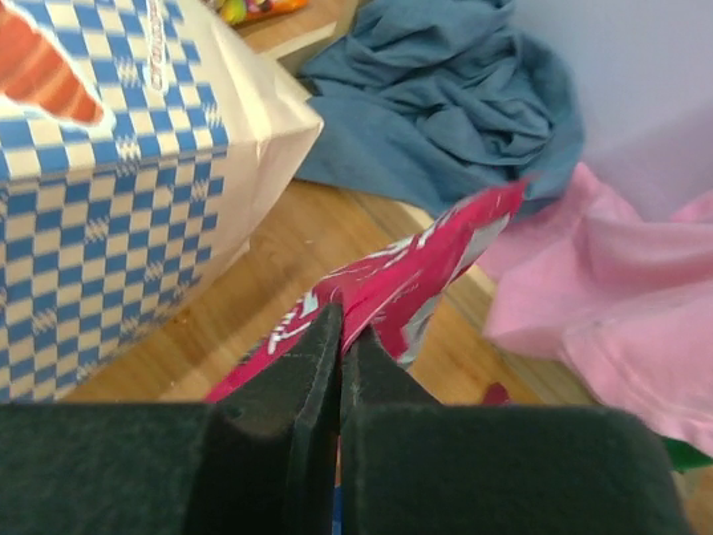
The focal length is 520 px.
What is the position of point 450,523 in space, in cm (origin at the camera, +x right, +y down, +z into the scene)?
(0.5, 1.5, 3.0)

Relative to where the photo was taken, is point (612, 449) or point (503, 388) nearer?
point (612, 449)

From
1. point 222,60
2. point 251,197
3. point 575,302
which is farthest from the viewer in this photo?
point 575,302

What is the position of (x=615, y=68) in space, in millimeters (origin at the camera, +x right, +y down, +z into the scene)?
(268, -206, 519)

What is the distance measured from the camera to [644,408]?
222 millimetres

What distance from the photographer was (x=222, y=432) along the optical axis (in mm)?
38

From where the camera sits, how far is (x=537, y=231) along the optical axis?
22.39 inches

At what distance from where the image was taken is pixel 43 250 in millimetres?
220

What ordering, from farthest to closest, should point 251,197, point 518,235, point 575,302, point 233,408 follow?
point 518,235, point 575,302, point 251,197, point 233,408

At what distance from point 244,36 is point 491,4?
0.27 metres

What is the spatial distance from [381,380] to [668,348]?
0.584 ft

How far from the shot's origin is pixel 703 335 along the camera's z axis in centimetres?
20.5

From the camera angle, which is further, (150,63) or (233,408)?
(150,63)

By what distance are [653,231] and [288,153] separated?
0.29 m

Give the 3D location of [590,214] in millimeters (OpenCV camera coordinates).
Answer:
(238, -54, 518)

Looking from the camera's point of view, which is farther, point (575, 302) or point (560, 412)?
point (575, 302)

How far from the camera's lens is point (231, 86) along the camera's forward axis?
27.8cm

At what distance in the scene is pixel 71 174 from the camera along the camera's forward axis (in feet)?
0.67

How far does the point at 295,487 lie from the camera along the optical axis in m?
0.05

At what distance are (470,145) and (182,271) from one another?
309mm

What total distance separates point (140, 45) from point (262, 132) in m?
0.07

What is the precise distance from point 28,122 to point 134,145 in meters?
0.04

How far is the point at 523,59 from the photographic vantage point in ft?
1.70
